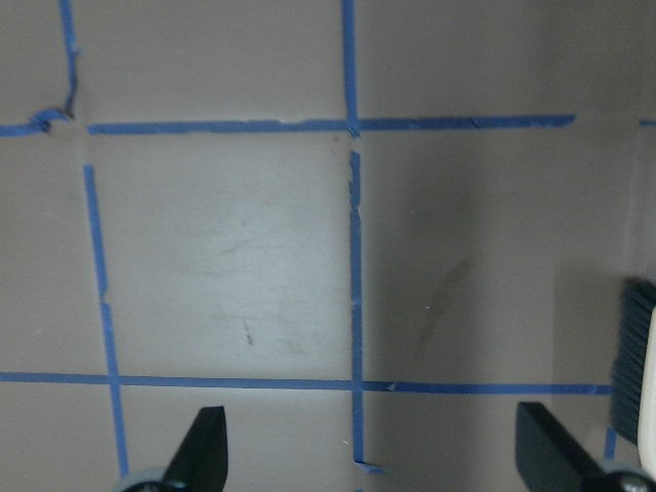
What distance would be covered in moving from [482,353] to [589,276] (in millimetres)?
117

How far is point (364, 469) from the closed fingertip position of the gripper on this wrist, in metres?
0.351

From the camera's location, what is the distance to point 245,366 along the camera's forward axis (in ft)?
1.503

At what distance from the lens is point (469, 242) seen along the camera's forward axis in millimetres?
422

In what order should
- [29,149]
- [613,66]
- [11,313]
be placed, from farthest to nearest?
[11,313]
[29,149]
[613,66]

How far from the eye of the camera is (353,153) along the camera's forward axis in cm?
41.3

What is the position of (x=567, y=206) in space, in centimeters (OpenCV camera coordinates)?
(20.4, -3.6, 41.1)

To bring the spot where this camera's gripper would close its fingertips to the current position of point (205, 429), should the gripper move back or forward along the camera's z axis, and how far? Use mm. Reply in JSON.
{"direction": "back", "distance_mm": 30}

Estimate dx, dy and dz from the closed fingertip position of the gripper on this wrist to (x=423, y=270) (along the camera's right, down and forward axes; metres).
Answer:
(0.072, -0.037, 0.269)

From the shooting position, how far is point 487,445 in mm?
458

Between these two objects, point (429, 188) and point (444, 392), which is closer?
point (429, 188)

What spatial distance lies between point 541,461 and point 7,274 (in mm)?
493

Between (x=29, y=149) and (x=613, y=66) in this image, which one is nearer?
(x=613, y=66)

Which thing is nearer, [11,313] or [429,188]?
[429,188]

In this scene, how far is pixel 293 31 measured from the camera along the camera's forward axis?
39.6 cm

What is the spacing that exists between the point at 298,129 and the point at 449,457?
1.123 feet

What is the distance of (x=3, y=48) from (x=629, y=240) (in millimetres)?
571

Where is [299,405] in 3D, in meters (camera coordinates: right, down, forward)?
(-0.030, 0.153, 0.462)

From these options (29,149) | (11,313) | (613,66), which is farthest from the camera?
(11,313)

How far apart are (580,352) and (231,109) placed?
382mm

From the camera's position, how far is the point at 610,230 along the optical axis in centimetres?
41.2

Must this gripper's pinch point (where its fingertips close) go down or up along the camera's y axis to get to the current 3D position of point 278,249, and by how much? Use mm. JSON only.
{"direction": "up", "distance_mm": 56}

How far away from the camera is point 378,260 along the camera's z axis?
43.0 cm

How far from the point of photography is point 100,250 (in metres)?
0.444

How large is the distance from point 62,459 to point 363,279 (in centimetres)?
36.8

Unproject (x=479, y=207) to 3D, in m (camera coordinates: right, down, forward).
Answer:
(0.130, -0.035, 0.415)

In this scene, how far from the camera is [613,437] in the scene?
1.471ft
